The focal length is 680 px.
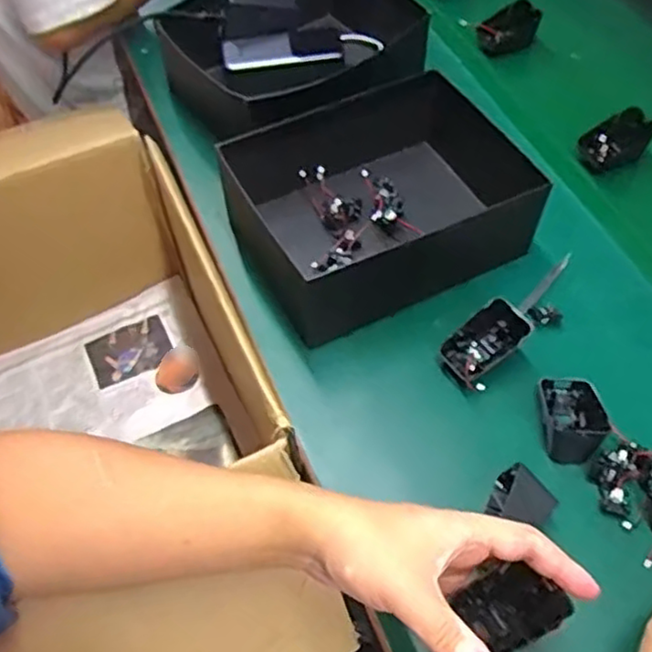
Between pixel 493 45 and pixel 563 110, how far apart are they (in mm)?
122

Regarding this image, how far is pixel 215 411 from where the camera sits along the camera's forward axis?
28.84 inches

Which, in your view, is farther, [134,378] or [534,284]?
[134,378]

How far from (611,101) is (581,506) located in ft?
1.510

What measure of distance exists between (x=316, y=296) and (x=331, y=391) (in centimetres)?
8.8

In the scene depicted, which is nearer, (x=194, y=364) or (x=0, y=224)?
(x=0, y=224)

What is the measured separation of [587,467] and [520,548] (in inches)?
6.32

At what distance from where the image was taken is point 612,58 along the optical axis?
0.789m

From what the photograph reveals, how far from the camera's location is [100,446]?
1.344 feet

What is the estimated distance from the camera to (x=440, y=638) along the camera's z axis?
0.356m

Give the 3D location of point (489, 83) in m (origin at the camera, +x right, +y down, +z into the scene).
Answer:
(0.177, -0.262, 0.775)

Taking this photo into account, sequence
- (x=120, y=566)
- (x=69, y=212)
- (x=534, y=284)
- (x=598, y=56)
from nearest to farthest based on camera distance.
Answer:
(x=120, y=566) < (x=534, y=284) < (x=69, y=212) < (x=598, y=56)

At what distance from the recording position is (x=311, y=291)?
0.530 m

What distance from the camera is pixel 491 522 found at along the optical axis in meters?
0.396

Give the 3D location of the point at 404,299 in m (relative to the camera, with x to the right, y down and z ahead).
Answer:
(0.069, -0.021, 0.603)

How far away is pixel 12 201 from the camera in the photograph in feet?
2.125

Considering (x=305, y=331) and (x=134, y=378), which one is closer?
(x=305, y=331)

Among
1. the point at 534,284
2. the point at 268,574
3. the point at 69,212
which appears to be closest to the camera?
the point at 268,574

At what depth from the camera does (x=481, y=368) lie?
0.571 m

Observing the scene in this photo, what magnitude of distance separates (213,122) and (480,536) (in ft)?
1.882

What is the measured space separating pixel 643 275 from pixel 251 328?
13.95 inches

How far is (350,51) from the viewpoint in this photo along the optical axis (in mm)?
802

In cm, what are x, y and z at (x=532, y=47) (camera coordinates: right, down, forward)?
(23.4, -31.2, 80.9)
